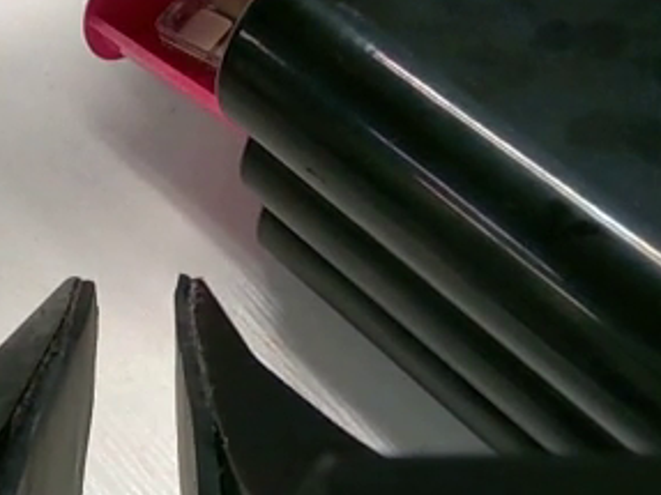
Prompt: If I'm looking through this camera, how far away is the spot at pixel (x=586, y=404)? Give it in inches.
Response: approximately 9.6 inches

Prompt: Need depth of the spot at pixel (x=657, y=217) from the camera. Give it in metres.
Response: approximately 0.227 metres

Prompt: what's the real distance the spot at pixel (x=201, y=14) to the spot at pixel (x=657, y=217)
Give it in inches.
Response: approximately 8.4 inches

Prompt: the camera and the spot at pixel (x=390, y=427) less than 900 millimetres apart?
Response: yes

